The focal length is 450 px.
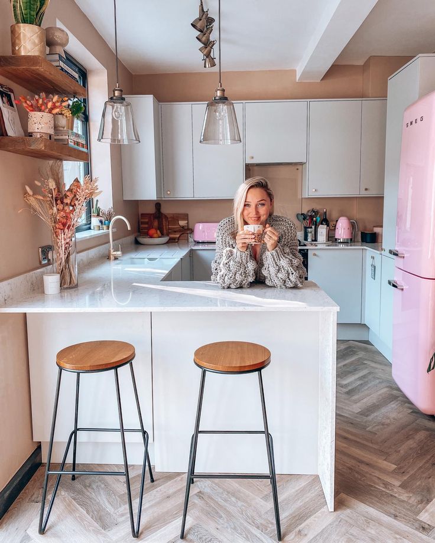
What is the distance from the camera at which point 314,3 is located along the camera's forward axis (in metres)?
3.08

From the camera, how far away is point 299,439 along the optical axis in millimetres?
2109

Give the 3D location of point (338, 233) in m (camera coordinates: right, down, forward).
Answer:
(1.21, -0.38, 4.47)

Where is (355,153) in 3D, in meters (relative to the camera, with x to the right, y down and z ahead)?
(1.34, -1.15, 4.38)

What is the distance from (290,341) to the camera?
2053mm

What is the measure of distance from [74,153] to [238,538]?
75.9 inches

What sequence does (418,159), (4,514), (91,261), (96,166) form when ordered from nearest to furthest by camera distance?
(4,514)
(418,159)
(91,261)
(96,166)

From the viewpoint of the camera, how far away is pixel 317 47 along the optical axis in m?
3.57

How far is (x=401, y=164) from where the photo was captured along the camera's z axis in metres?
2.81

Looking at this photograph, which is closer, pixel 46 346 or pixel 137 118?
pixel 46 346

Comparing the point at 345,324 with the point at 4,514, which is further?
the point at 345,324

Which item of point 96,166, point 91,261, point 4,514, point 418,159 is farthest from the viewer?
point 96,166

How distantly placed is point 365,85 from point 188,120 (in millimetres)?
1822

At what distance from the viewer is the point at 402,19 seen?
351 cm

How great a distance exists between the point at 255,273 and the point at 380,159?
2.70 m

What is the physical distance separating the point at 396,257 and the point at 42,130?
2.26m

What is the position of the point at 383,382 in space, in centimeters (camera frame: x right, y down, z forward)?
(121, 81, 328)

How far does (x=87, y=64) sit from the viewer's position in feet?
11.8

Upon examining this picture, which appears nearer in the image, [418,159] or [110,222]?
[418,159]

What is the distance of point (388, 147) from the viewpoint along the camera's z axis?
3545 mm

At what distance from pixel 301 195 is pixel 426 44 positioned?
1.74 metres

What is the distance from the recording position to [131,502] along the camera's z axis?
182 centimetres

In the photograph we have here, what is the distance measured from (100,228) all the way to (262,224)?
1.81 metres
